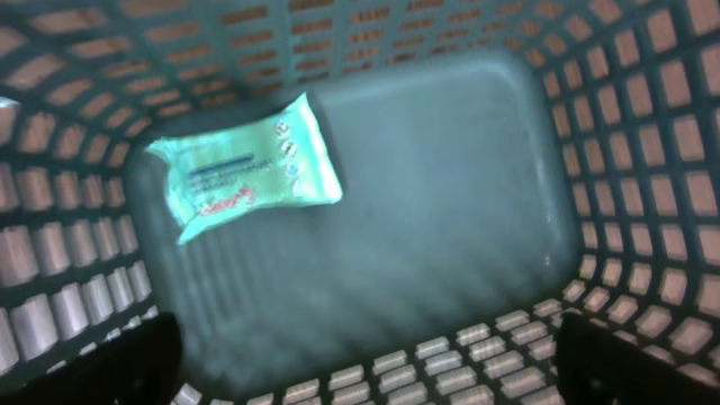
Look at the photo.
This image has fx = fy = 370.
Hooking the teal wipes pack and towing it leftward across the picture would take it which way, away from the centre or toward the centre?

away from the centre

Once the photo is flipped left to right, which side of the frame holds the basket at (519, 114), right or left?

left

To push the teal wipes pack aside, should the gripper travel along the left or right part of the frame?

left

